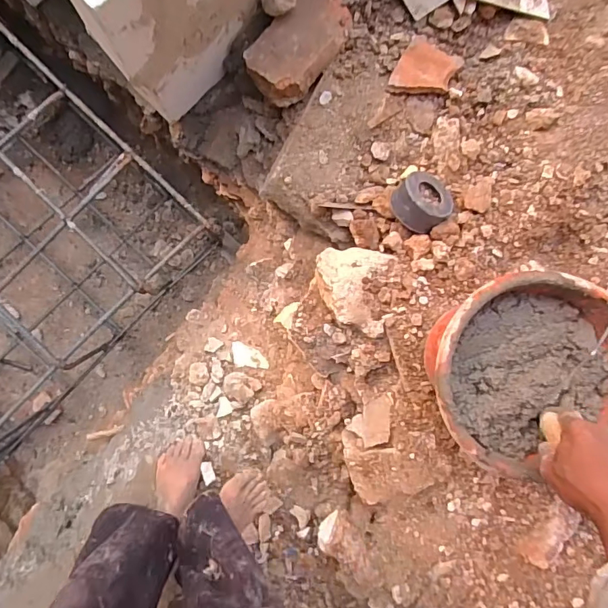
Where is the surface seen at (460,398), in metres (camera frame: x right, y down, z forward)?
(0.184, 0.111, 0.555)

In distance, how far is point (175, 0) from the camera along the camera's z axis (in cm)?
54.3

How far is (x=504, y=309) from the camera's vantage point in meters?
0.56

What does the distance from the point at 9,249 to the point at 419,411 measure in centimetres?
130.4

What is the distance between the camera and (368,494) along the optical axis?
739mm

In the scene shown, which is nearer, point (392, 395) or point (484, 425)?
point (484, 425)

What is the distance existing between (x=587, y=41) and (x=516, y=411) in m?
0.56

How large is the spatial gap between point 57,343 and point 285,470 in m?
0.90

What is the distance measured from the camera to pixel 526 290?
568 mm

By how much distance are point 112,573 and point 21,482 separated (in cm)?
88.8

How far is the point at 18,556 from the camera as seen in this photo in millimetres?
923

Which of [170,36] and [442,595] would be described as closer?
[170,36]

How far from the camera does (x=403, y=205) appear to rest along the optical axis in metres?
0.66

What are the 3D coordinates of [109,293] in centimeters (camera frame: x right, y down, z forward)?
(-61.1, -3.4, 141.7)

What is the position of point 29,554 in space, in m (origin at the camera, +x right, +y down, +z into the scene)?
(-0.546, 0.497, 0.920)

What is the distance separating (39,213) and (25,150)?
0.19 m

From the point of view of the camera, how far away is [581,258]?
0.69 m

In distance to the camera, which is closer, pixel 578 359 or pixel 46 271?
pixel 578 359

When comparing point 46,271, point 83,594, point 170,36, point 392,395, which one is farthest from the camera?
point 46,271

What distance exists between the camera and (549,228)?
2.206 feet

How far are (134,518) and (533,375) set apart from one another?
0.63 meters

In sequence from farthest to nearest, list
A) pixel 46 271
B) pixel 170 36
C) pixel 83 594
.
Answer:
1. pixel 46 271
2. pixel 170 36
3. pixel 83 594

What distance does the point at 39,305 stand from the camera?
4.549 ft
